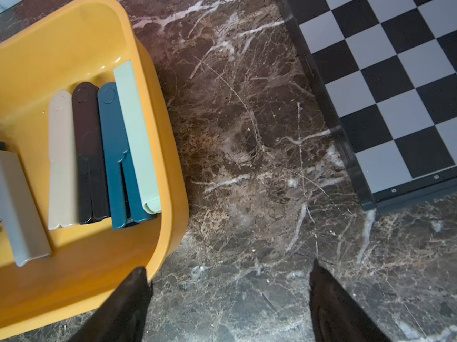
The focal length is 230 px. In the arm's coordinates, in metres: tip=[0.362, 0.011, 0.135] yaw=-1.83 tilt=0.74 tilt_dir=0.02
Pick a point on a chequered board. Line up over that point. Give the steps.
Chequered board: at (400, 57)
Where the gripper would land: (261, 238)
Gap right in the image ≈ 0.114 m
Gap up in the image ≈ 0.129 m
Image right, in the arm's axes = (cos(yaw), sin(yaw)) = (cos(-1.83), sin(-1.83)) = (-0.256, -0.967)
Image up, in the arm's axes = (-sin(yaw), cos(yaw)) = (0.967, -0.256)
Move = gap right × image right + gap up × image up = 0.114 × (-0.256, -0.967) + 0.129 × (0.967, -0.256) = (0.096, -0.143) m
New position = tip + move = (0.362, 0.011) + (0.096, -0.143) = (0.458, -0.132) m
Distance to move = √(0.096² + (-0.143)²) = 0.172 m
Lined up to begin with (within 0.02 m)? 0.172 ≥ 0.02, so no
